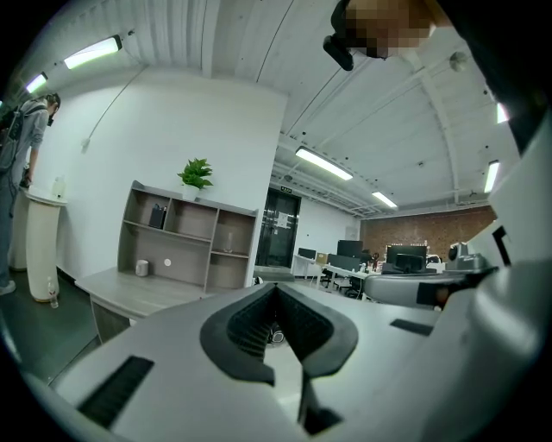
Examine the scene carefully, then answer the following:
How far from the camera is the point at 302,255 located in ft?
12.04

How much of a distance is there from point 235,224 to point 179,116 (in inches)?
42.78

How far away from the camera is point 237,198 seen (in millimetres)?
950

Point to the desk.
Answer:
(130, 289)

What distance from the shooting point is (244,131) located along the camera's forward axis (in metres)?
1.00

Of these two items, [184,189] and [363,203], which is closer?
[184,189]

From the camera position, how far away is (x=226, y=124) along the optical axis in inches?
37.20

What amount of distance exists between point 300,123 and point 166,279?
2450 mm

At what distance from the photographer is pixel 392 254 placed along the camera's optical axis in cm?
156.1

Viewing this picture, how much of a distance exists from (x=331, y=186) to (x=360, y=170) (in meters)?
0.89

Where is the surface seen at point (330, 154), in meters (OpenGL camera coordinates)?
(1.088, 1.305, -2.292)

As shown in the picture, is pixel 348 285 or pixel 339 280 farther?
pixel 339 280

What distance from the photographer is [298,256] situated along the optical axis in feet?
12.05

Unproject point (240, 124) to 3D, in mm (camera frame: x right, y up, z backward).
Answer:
(-316, 857, -993)

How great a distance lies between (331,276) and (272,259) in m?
1.81

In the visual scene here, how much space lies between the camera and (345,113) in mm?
1367

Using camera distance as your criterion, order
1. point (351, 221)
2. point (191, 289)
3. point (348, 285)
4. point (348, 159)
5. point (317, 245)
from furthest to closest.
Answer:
point (351, 221) > point (317, 245) > point (348, 285) > point (348, 159) > point (191, 289)

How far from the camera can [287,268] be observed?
3.92 meters
